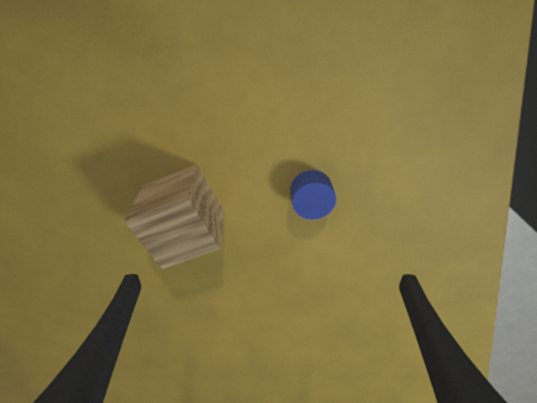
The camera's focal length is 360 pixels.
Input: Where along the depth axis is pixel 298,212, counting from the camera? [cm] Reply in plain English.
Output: From the look of it, pixel 298,212 is 24.4cm from the camera.
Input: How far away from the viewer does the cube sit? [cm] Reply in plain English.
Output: The range from the camera to the cube is 21.3cm.
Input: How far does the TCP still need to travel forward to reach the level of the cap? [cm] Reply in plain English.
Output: The gripper's remaining advance to be level with the cap is 9.8cm.
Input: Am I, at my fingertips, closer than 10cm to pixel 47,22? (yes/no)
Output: No.
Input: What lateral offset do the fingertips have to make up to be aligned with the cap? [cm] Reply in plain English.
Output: The left/right gap between the gripper fingers and the cap measures 2.8cm to the right.
